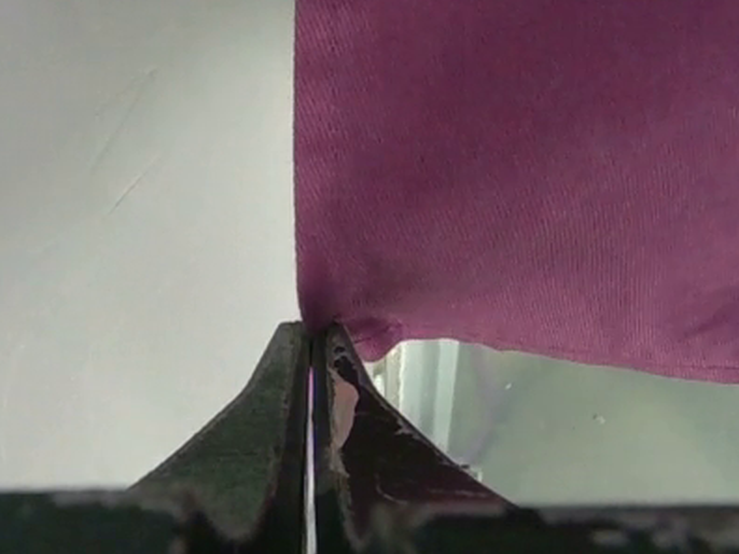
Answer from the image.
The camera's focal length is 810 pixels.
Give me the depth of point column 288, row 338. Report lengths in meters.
Around 0.127 meters.
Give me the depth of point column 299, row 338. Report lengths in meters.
Around 0.127 meters.
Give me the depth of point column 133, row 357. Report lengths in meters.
Around 0.230 meters.
